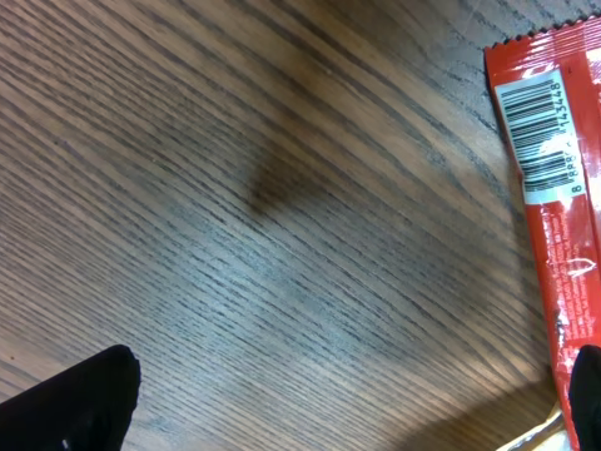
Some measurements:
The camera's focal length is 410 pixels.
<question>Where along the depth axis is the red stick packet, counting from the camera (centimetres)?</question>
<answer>Approx. 10.2 cm.</answer>
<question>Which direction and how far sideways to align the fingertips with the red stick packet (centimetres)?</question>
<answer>Right 5.4 cm.</answer>
